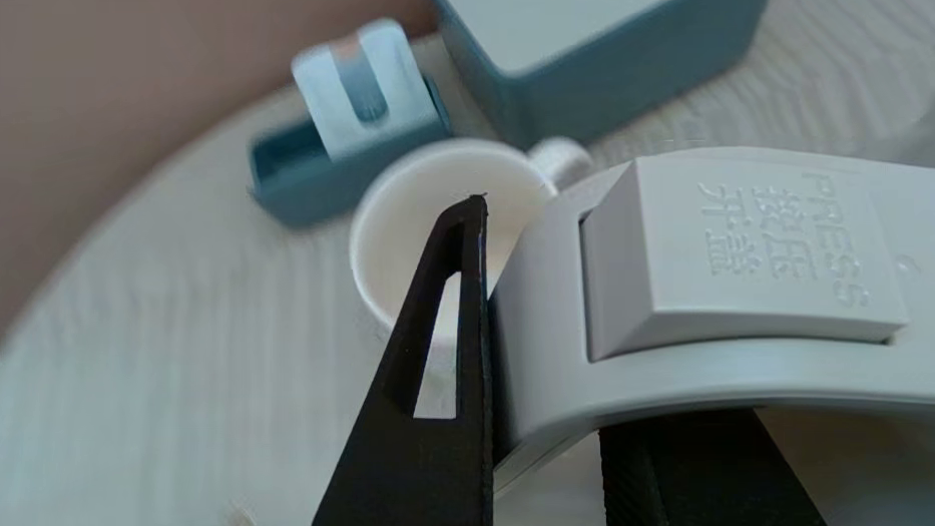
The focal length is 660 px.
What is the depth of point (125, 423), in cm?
37.4
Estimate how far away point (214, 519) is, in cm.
34.2
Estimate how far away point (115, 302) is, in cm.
41.3
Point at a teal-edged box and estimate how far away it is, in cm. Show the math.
Pixel: (309, 186)
Endpoints: (250, 193), (448, 121)
Size in pixels = sqrt((448 - 250)^2 + (193 - 121)^2) = 211 px
Actual size ≈ 12.1 cm
Depth = focal length * actual size / size in pixels = 660 * 12.1 / 211 = 37.8 cm
